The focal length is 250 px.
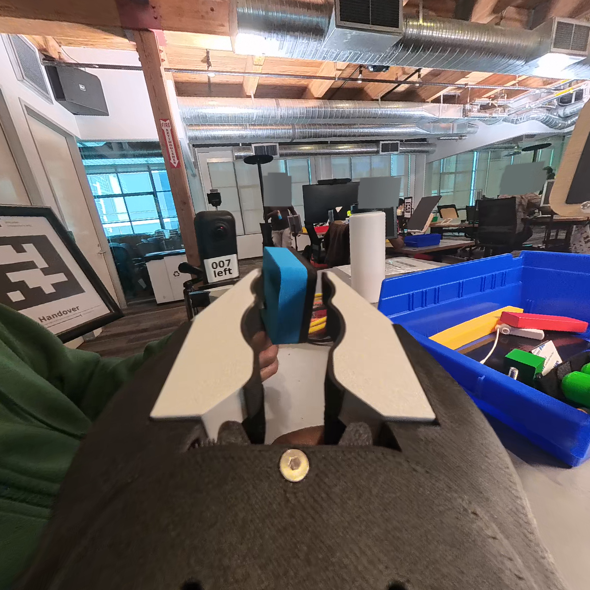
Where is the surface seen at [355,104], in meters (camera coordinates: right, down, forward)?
(1.114, -3.476, 4.519)

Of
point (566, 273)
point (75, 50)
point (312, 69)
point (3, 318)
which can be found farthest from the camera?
point (312, 69)

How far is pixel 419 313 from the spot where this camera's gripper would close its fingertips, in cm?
26.5

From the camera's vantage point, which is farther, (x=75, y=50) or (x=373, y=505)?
(x=75, y=50)

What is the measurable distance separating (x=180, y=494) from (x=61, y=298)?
705mm

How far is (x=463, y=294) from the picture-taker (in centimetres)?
37.1

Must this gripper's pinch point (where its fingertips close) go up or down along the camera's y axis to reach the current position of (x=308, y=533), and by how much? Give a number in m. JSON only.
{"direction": "down", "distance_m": 0.055}

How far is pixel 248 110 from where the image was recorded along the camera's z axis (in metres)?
4.155

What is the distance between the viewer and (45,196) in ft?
8.314

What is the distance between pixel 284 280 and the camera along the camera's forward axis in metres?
0.128

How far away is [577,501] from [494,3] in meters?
4.779

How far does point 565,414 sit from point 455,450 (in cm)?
17.7

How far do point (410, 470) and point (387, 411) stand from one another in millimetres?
16

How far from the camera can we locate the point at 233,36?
2216 mm

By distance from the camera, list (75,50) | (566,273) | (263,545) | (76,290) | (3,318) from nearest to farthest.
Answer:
(263,545), (3,318), (566,273), (76,290), (75,50)

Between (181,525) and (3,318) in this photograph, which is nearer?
(181,525)

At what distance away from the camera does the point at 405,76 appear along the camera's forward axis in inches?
167.26

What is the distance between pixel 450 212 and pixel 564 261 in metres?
5.490

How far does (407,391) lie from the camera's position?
70 millimetres

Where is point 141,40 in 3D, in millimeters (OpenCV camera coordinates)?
(-1477, -2446, 2381)

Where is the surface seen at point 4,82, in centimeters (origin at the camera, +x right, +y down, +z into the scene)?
(-264.4, -193.1, 225.2)

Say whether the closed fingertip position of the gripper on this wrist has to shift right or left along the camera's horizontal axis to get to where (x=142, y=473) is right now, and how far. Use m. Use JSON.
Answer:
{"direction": "left", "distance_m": 0.031}

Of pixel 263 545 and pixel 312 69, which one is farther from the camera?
pixel 312 69

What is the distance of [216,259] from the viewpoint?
29.3 cm

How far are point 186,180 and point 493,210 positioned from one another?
3.920 metres

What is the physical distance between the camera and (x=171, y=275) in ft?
12.311

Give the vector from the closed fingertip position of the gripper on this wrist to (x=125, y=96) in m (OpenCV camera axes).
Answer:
(-2.352, -2.738, 3.277)
